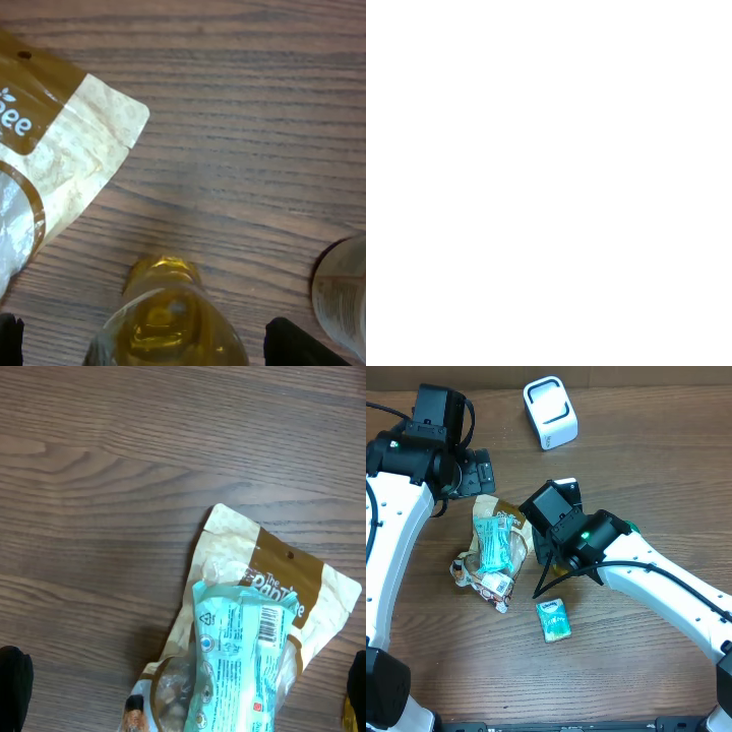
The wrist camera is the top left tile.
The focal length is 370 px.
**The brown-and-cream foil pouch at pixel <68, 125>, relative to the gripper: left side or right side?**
left

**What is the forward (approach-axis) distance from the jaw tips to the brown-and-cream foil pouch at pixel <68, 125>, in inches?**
around 5 in

